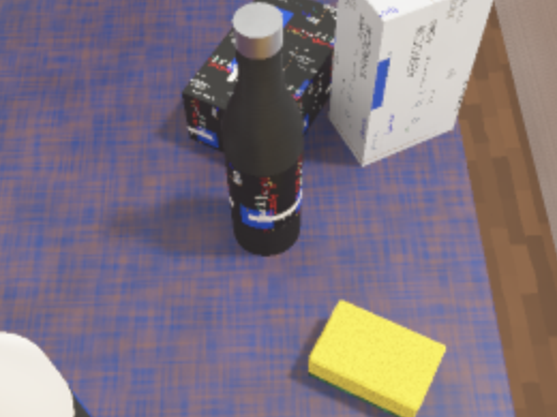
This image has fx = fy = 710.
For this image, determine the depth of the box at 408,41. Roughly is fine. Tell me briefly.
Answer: The camera is separated from the box at 408,41 by 56 centimeters.
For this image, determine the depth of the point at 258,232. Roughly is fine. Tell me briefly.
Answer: The camera is separated from the point at 258,232 by 59 centimeters.
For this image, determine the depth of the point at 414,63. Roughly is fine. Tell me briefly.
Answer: The camera is separated from the point at 414,63 by 59 centimeters.
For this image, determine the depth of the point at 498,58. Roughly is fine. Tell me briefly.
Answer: The camera is separated from the point at 498,58 by 159 centimeters.
